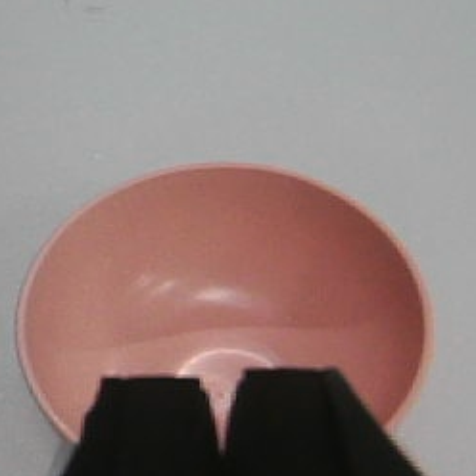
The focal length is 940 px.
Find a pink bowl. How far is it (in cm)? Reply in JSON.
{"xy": [208, 271], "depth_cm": 39.4}
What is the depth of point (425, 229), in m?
0.42
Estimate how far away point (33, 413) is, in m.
0.36
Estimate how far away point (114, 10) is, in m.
0.54
